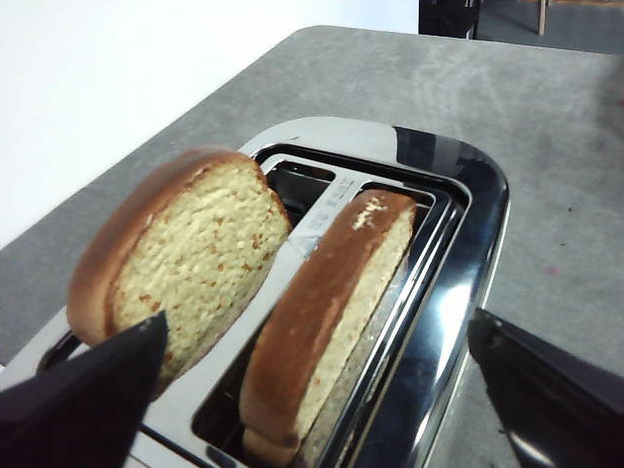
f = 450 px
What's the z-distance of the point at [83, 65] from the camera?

Depth: 54.3 centimetres.

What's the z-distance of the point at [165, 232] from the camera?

Depth: 17.5 centimetres.

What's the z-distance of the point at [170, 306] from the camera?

Depth: 18.0 centimetres.

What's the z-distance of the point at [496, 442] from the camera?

Depth: 30.3 centimetres.

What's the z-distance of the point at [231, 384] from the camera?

Depth: 16.5 centimetres.

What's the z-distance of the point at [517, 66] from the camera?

Depth: 66.8 centimetres.

